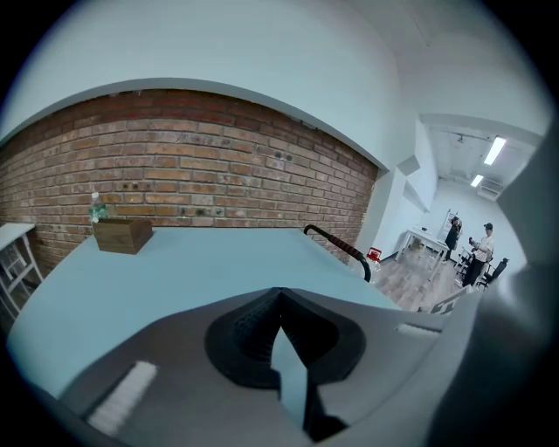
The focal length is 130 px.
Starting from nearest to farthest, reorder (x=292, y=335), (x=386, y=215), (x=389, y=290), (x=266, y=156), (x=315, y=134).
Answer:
(x=292, y=335) < (x=266, y=156) < (x=315, y=134) < (x=386, y=215) < (x=389, y=290)

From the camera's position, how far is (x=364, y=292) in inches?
16.06

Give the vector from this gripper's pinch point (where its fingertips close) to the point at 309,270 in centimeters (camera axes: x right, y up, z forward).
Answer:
(11.2, -13.2, 38.7)

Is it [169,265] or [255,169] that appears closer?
[169,265]

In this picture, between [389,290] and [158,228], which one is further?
[389,290]

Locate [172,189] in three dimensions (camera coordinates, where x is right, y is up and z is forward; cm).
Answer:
(-50.8, 16.4, 51.8)

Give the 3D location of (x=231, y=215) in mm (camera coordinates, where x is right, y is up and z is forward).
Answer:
(-262, 45, 692)

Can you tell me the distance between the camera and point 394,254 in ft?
9.292

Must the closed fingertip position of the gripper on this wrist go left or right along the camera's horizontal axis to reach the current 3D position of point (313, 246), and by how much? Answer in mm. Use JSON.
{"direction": "right", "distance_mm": 175}

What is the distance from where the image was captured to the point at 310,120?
0.597 m

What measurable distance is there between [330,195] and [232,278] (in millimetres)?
877

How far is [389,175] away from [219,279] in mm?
1576

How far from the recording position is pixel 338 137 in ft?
2.357

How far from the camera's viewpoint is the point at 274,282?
40.4cm

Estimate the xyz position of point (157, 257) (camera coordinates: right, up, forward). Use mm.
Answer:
(-431, -120, 362)

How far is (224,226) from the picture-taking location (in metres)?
0.696

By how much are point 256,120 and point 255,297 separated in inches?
29.73

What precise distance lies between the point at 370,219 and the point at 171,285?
5.235ft

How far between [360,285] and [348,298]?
112 mm

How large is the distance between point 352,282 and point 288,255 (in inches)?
11.30

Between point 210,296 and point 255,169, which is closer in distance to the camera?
point 210,296

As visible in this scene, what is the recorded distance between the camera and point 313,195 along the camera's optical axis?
0.882m

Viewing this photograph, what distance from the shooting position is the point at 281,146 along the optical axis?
2.201 feet

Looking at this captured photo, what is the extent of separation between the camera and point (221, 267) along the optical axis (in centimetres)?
41.4

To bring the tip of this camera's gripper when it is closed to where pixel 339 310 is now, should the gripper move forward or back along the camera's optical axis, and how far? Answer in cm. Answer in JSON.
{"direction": "back", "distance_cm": 4.3}

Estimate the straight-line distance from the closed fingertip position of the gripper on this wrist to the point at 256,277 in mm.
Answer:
336

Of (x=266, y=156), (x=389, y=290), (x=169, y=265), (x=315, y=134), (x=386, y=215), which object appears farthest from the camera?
(x=389, y=290)
